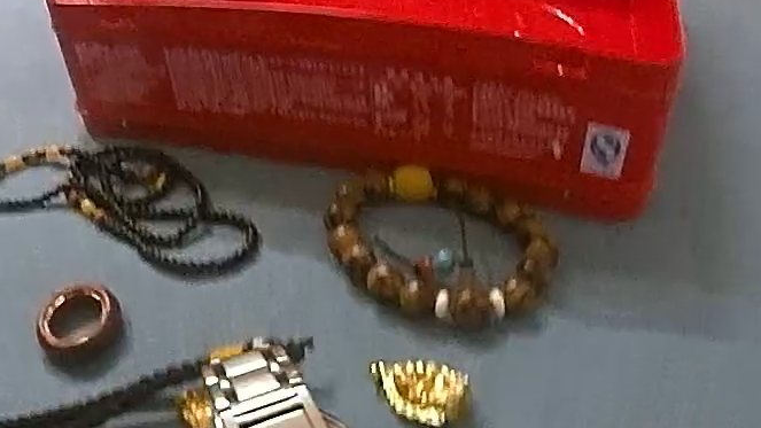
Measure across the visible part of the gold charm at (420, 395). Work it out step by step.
Real size ≈ 2.6 cm
Opposite edges: (379, 395), (472, 395)
Size in the image = 472 − 379 = 93 px
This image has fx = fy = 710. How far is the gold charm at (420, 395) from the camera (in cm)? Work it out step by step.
Distance = focal length × real size / size in the image = 710 × 2.6 / 93 = 19.8 cm
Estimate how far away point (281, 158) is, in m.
0.270
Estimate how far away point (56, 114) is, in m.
0.312
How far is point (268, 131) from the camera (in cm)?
26.4
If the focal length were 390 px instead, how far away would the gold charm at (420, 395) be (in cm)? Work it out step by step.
Distance = focal length × real size / size in the image = 390 × 2.6 / 93 = 10.9 cm
